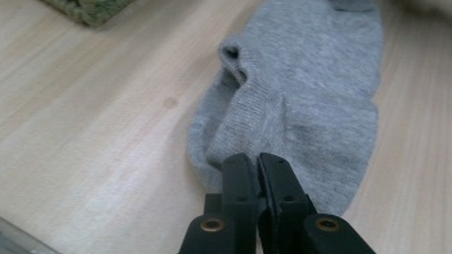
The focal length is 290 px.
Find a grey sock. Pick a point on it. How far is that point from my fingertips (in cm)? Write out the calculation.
Where the fingertips would meet: at (252, 176), depth ≈ 11.2 cm
Grey sock: at (288, 108), depth ≈ 12.5 cm
Ahead = object depth - fingertip depth = 12.5 - 11.2 = 1.3 cm
Right of the fingertips ≈ 1.7 cm
Down from the fingertips ≈ -2.8 cm
Distance = √(ahead² + right² + down²) = √(1.3² + 1.7² + (-2.8)²) = 3.5 cm
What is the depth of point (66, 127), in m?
0.114
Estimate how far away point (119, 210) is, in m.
0.106
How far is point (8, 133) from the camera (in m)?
0.108
